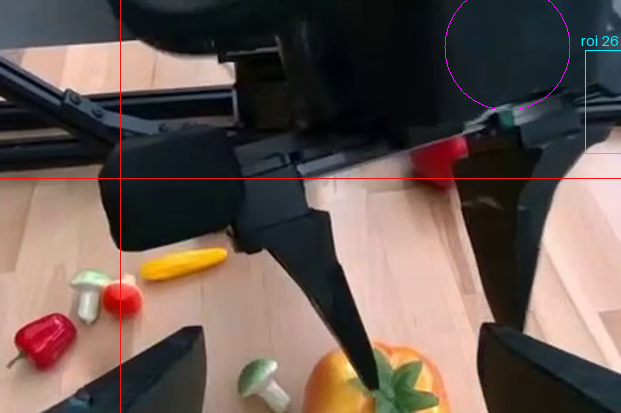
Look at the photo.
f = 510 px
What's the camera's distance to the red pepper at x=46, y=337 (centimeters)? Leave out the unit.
32.0
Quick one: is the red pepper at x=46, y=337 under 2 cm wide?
no
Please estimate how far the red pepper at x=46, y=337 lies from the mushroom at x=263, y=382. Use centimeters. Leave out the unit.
14.2
